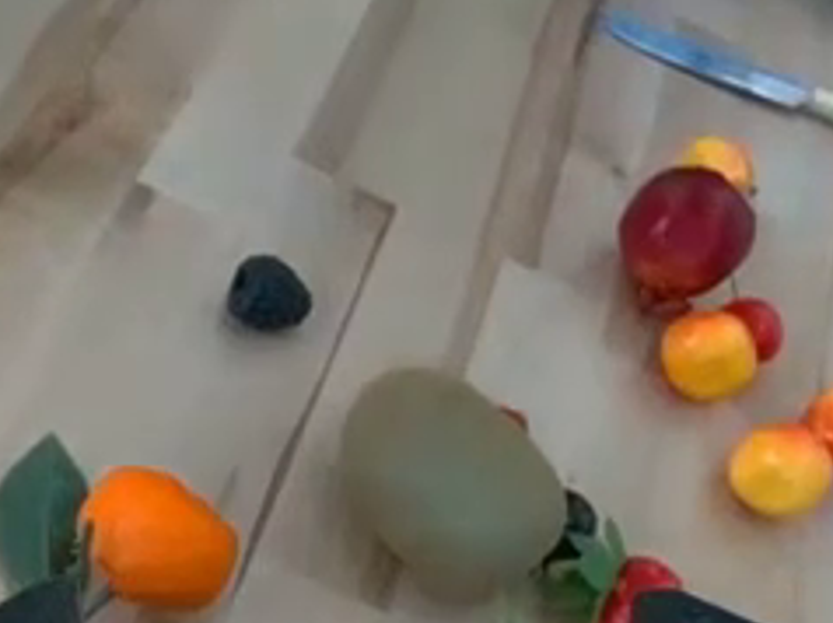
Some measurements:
<question>Hey, how wide's the green fruit located at (453, 491) in inches? A rough figure will do.</question>
<answer>approx. 3 in</answer>
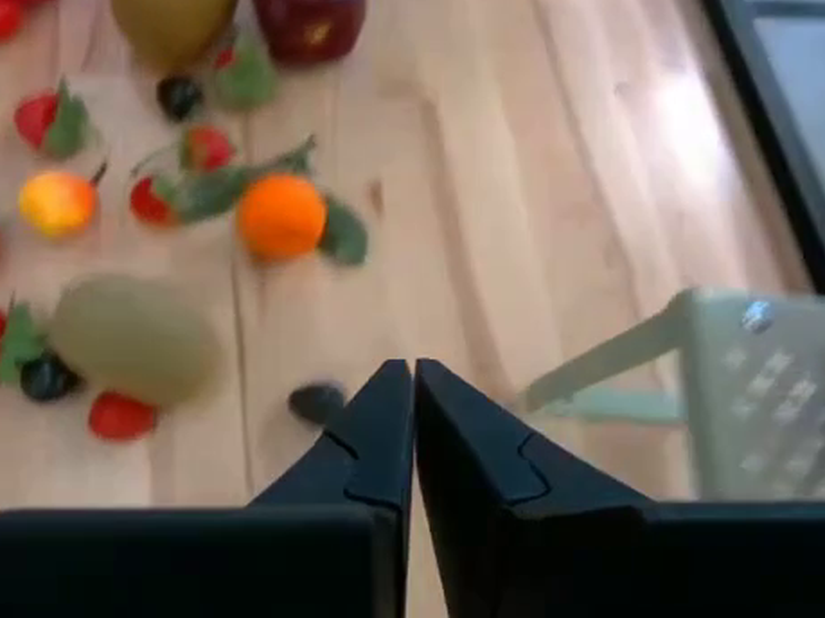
<question>Hey, how wide's the small red fruit located at (123, 419) in inches? A rough figure will do.</question>
<answer>approx. 1 in</answer>
